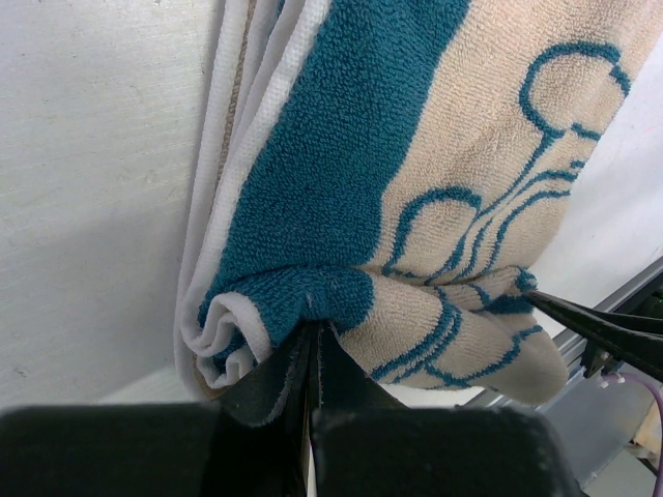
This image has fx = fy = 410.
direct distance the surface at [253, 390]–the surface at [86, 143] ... 73 mm
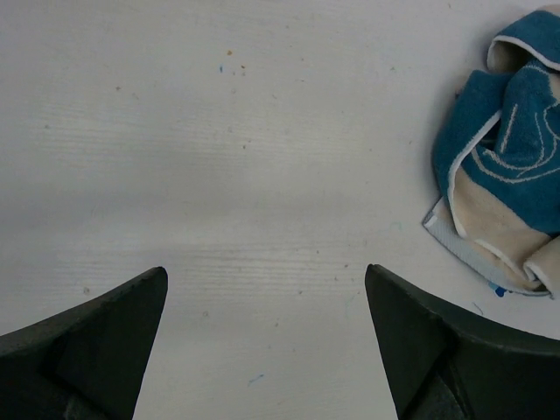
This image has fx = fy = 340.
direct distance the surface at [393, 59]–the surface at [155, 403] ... 366 mm
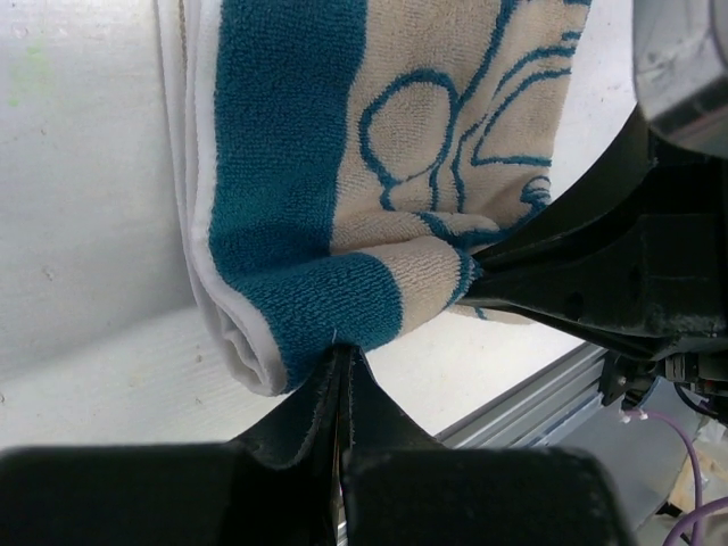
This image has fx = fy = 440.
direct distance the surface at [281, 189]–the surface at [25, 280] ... 85 mm
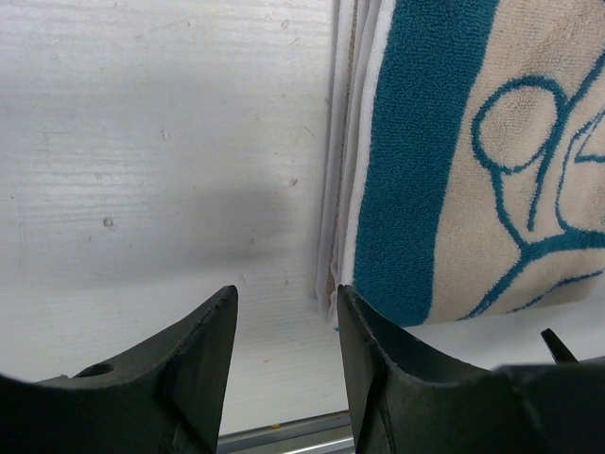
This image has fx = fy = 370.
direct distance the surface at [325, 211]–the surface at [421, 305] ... 69 mm
